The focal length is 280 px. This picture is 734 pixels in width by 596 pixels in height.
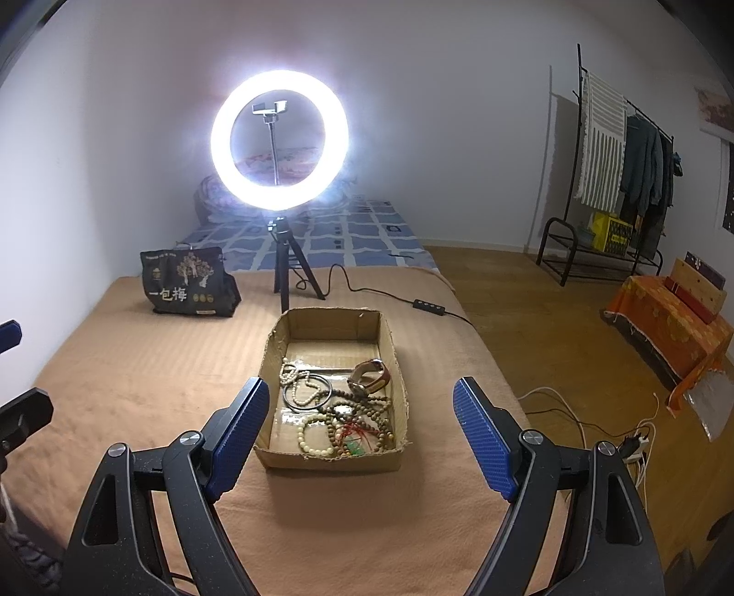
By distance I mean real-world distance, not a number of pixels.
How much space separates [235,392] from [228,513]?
0.620 ft

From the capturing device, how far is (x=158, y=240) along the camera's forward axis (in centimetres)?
86.9

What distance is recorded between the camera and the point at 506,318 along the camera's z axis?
1172 millimetres

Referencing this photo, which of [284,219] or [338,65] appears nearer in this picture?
[284,219]

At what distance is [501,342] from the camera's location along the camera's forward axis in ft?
3.366

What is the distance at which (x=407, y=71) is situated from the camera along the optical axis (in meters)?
1.239

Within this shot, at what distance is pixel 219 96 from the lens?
3.635 ft

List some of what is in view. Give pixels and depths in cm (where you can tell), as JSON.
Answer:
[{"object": "black printed bag", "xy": [188, 284], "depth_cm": 51.8}, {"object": "brown-strapped watch", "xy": [369, 376]}, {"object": "dark bangle", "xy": [306, 390]}, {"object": "shallow cardboard box", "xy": [390, 349], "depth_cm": 40.0}, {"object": "small tripod", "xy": [282, 251], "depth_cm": 52.1}]

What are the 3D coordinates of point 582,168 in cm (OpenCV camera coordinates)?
(138.6, -85.1, 119.9)

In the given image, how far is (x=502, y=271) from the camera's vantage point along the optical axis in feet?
5.299

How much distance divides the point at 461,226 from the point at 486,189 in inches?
12.67

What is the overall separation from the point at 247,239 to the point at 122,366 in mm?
708

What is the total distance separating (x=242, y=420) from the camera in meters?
0.086

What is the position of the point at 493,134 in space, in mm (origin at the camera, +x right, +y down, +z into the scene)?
(874, -1123, 1461)

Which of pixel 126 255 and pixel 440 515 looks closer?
pixel 440 515

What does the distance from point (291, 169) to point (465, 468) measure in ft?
4.025

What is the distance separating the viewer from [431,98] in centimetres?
133.8
